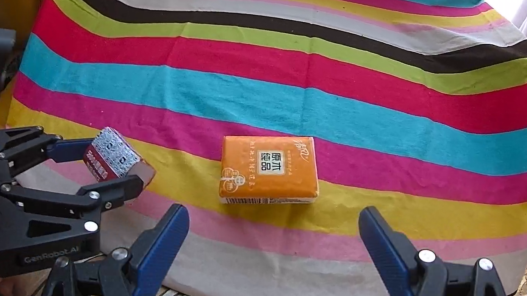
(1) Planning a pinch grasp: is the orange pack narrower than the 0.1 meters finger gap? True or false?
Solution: True
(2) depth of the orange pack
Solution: Relative to the camera, the orange pack sits at a depth of 0.172 meters.
